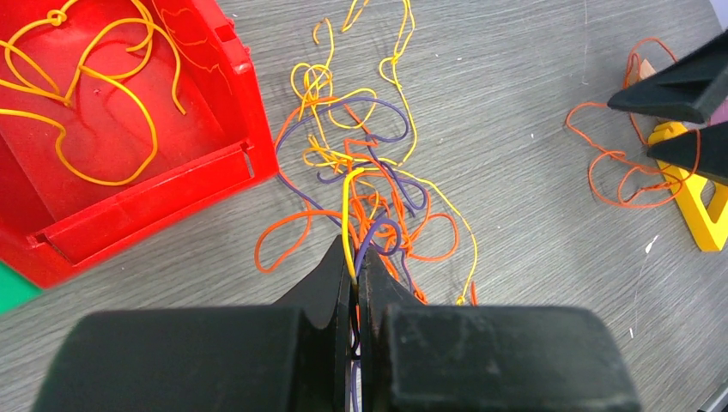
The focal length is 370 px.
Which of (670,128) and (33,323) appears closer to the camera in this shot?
(33,323)

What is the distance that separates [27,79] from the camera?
0.638ft

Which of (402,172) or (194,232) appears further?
(402,172)

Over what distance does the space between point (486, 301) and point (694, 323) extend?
24.5 centimetres

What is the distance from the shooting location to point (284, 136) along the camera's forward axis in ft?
0.791

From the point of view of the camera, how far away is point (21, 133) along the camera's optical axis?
19.0 centimetres

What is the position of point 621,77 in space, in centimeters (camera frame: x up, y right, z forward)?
(13.3, 26.5, 37.8)

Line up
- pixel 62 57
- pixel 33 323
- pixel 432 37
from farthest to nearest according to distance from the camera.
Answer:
pixel 432 37 > pixel 62 57 > pixel 33 323

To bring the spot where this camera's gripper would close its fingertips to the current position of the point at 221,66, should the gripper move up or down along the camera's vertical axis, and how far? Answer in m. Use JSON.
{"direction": "up", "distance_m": 0.082}

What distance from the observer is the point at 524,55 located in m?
0.332

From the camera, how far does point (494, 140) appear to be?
11.97 inches

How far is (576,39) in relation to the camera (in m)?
0.362

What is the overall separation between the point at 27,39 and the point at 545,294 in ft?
1.239

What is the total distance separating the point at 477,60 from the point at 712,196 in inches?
12.30

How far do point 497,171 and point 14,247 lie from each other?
294 mm

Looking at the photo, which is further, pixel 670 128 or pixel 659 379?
pixel 670 128

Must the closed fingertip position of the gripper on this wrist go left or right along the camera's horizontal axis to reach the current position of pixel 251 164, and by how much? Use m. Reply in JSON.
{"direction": "left", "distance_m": 0.055}

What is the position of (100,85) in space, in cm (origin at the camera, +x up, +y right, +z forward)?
(6.8, -14.9, 20.7)

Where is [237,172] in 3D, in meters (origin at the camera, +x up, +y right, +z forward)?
(0.018, -0.066, 0.192)

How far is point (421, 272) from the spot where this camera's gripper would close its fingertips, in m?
0.123

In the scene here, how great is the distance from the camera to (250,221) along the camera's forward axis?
0.226 m

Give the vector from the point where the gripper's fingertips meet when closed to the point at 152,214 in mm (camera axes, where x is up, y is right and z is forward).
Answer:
(15, -97, 25)

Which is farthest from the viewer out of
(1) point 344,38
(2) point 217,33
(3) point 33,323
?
(1) point 344,38

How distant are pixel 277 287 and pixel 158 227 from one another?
0.250 feet

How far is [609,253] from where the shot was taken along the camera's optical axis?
331 mm

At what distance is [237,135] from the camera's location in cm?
20.3

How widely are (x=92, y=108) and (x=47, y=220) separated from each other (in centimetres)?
6.5
